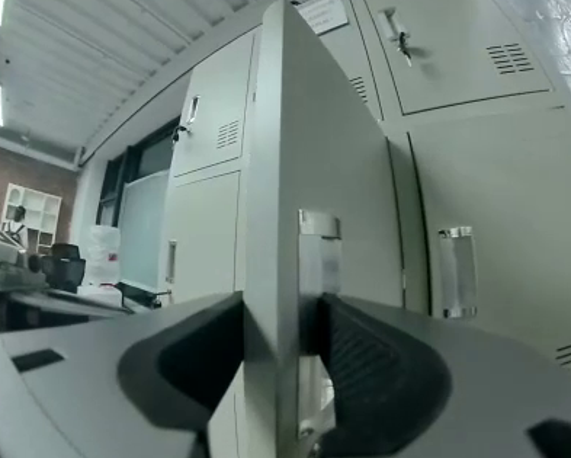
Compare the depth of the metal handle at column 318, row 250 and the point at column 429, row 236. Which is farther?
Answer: point at column 429, row 236
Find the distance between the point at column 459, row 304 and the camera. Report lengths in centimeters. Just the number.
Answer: 23.2
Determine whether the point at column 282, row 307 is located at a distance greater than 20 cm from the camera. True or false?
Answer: false
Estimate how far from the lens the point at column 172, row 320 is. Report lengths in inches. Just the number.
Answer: 2.8
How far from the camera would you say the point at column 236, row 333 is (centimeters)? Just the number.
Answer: 9.5
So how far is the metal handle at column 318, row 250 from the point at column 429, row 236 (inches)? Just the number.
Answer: 9.0
